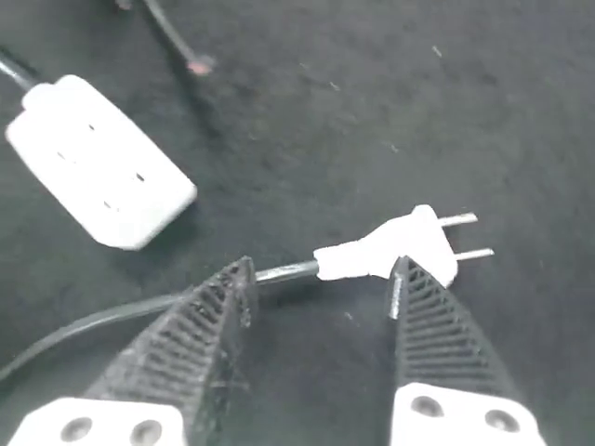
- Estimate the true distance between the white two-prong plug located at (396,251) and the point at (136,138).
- Approximately 8.7 cm.
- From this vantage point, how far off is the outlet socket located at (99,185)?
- Maybe 12.3 cm.
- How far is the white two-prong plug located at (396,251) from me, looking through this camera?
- It's roughly 13.3 cm from the lens.
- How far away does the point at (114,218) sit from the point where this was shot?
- About 12.2 cm from the camera.
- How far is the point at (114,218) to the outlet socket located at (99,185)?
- Around 1.1 cm.
